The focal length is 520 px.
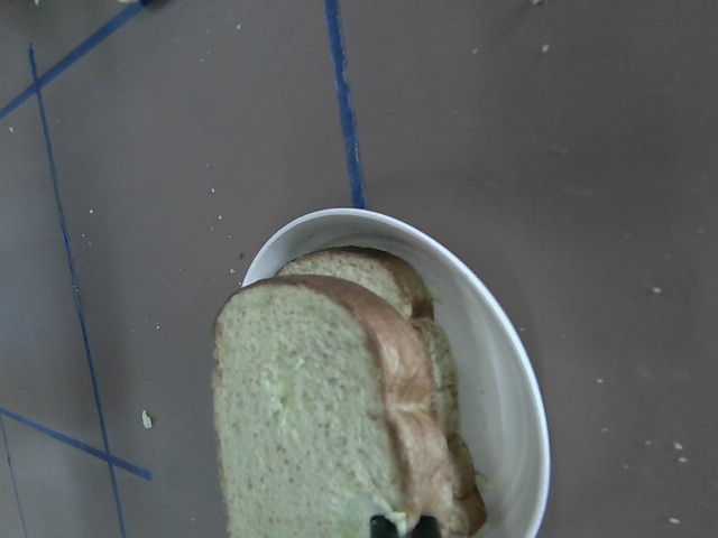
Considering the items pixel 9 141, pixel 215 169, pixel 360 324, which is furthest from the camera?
pixel 9 141

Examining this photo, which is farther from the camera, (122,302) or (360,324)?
(122,302)

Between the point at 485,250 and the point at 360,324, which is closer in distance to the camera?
the point at 360,324

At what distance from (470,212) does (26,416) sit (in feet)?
2.512

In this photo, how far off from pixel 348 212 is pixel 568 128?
10.2 cm

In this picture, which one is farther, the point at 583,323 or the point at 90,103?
the point at 90,103

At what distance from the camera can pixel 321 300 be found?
167 millimetres

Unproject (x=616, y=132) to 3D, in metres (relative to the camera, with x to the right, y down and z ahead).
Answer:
(0.097, -0.051, 0.197)

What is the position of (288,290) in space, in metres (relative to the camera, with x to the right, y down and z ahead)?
(-0.024, 0.008, 0.177)

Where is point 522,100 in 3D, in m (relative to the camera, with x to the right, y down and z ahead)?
(0.068, -0.070, 0.217)

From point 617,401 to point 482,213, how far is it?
0.097 metres

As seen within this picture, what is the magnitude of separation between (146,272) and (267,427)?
0.305 meters

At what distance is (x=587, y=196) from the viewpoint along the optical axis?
0.679ft

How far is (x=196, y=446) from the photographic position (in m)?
0.436

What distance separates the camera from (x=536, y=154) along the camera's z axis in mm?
217

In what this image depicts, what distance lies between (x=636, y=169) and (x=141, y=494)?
0.534 metres

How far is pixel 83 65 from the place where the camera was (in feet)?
1.511

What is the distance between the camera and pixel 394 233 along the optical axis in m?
0.240

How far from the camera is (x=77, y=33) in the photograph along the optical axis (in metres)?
0.457

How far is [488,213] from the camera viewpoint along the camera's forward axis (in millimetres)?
234

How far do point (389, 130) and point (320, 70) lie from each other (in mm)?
59

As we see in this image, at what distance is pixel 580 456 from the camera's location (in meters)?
0.226

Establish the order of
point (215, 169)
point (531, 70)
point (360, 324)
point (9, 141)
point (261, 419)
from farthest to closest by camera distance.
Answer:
point (9, 141), point (215, 169), point (531, 70), point (261, 419), point (360, 324)
